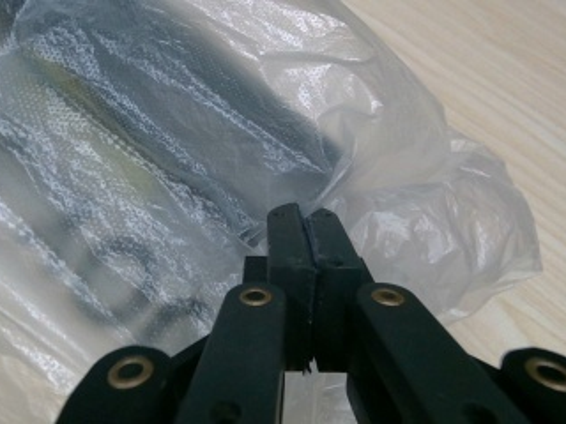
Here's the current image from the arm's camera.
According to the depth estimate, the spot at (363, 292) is seven centimetres from the camera.
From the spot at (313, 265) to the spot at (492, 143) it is nineteen centimetres.
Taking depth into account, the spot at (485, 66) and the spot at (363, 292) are twenty-three centimetres apart.
